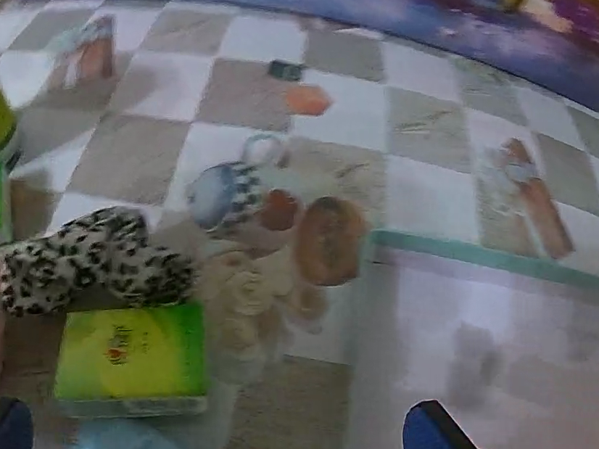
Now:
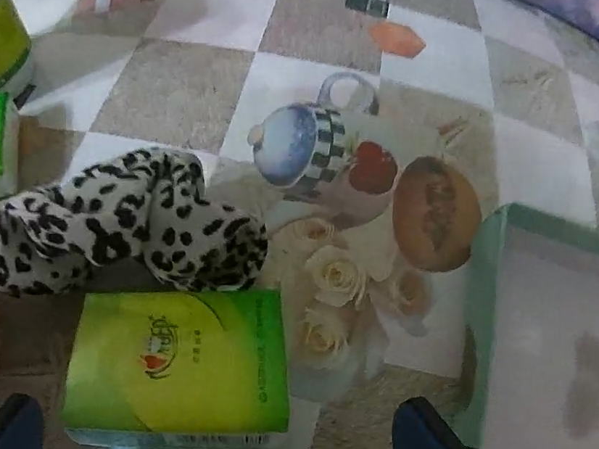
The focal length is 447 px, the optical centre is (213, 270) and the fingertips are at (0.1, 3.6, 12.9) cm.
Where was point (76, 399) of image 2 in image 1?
[65, 380]
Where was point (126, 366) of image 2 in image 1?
[97, 357]
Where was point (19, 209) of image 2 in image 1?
[23, 253]
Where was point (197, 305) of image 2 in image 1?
[145, 315]
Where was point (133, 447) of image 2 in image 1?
[102, 417]
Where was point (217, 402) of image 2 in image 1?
[158, 378]
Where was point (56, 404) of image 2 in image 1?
[48, 394]
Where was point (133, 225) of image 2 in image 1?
[99, 262]
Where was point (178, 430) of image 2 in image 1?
[133, 397]
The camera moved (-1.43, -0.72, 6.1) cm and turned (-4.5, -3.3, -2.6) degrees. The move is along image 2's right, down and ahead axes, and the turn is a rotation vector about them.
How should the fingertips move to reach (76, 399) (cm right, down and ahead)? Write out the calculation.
In image 1: (65, 380)
Lens distortion: small
Without the rotation = (65, 380) rotated by (4.5, 3.3, 2.6) degrees = (91, 336)
Parallax in y = 336 − 399 = -63 px
Pixels from centre = 336 − 270 = 66 px
Depth = (focal length × move down − pixels from centre × move ahead) ÷ parallax = (447 × (-0.72) − 66 × 6.1) ÷ (-63) = (-321.84 − 402.6) ÷ (-63) = -724.44 ÷ (-63) = 11.5 cm
Right of the camera ≈ -3.8 cm
Down from the camera ≈ 3.5 cm
From the fingertips = (right, down, depth) − fingertips = (-3.8, 3.5, 11.5) − (0.1, 3.6, 12.9) = (-3.9, -0.1, -1.4) cm
Between the fingers? maybe
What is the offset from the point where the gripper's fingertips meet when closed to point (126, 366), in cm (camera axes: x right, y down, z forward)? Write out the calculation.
In image 1: (97, 357)
Lens distortion: small
Without the rotation = (97, 357) rotated by (4.5, 3.3, 2.6) degrees = (122, 316)
Parallax in y = 316 − 366 = -50 px
Pixels from centre = 316 − 270 = 46 px
Depth = (focal length × move down − pixels from centre × move ahead) ÷ parallax = (447 × (-0.72) − 46 × 6.1) ÷ (-50) = (-321.84 − 280.6) ÷ (-50) = -602.44 ÷ (-50) = 12.0 cm
Right of the camera = (x − centre x) × depth ÷ focal length = (126 − 213) × 12.0 ÷ 447 = -2.3 cm
Down from the camera = (y − centre y) × depth ÷ focal length = (366 − 270) × 12.0 ÷ 447 = 2.6 cm
From the fingertips = (right, down, depth) − fingertips = (-2.3, 2.6, 12.0) − (0.1, 3.6, 12.9) = (-2.4, -1.0, -0.9) cm
Between the fingers? maybe
